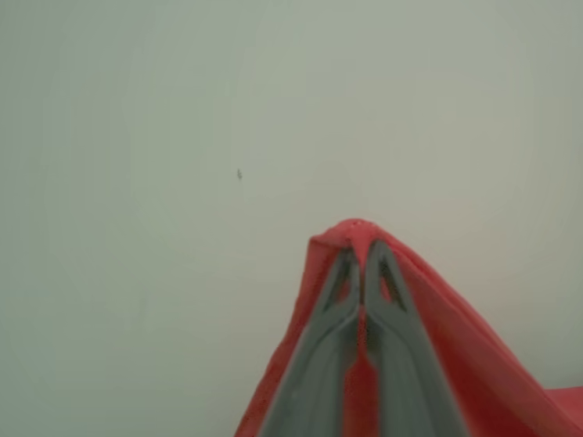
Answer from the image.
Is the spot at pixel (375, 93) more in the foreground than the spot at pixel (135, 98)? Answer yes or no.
No.
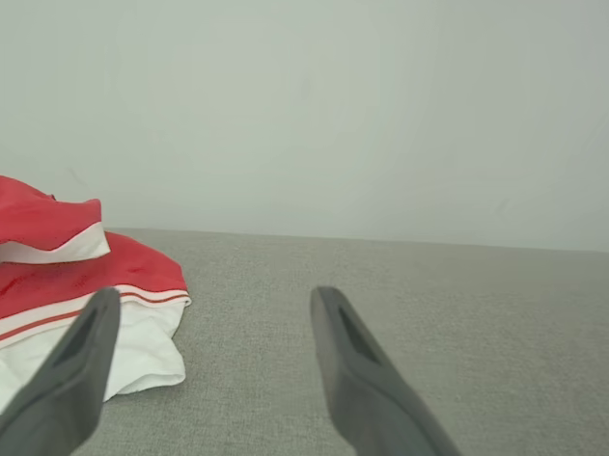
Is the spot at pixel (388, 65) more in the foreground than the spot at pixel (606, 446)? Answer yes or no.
No.
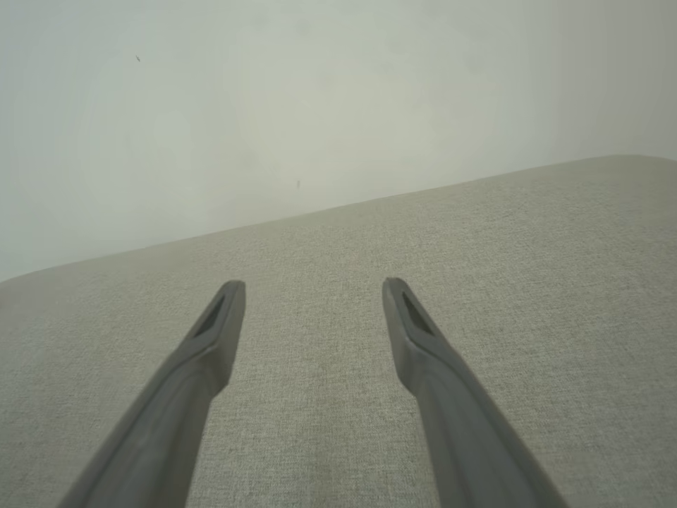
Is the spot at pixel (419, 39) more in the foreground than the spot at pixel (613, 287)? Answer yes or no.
No.
